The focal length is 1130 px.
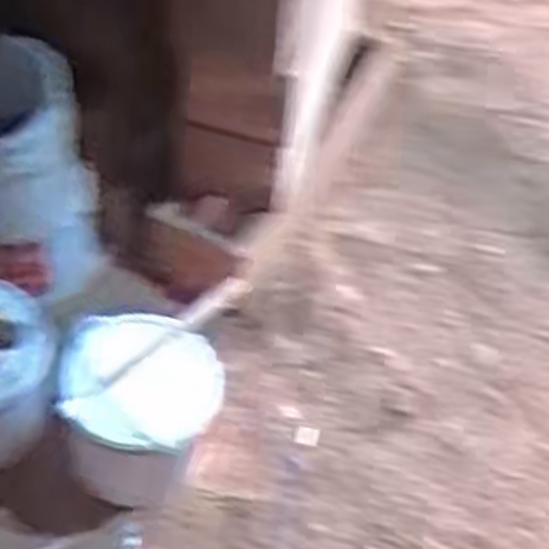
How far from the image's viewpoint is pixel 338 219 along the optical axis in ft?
5.360

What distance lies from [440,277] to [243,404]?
1.135 ft

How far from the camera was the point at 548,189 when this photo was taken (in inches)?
67.24

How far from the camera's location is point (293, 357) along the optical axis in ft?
5.079

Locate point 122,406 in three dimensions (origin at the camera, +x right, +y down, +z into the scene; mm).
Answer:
(-171, 148, 1269)

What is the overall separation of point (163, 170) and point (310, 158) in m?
0.206

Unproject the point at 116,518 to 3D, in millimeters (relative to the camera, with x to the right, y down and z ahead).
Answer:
(-198, 307, 1416)

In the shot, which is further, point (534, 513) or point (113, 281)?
point (113, 281)

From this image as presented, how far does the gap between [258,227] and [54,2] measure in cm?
40.4

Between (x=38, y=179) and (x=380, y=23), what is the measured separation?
66.4cm

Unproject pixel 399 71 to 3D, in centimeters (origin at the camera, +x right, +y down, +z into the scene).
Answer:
(19.2, -31.2, 176.3)

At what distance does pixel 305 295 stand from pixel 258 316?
0.243 ft

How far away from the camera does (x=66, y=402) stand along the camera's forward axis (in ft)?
4.127

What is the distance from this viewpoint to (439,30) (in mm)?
1825

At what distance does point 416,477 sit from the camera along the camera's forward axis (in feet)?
4.867

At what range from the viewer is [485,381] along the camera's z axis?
1.566 meters

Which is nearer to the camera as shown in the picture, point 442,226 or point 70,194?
point 70,194

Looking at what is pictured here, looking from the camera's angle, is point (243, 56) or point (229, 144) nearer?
point (243, 56)

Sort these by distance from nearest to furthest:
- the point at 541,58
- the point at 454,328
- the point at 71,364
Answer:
the point at 71,364 → the point at 454,328 → the point at 541,58

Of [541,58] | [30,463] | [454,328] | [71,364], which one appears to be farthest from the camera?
[541,58]

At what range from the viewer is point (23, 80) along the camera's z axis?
132.3 centimetres

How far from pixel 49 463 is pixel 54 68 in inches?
19.42

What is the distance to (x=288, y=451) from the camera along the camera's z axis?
148.4 cm
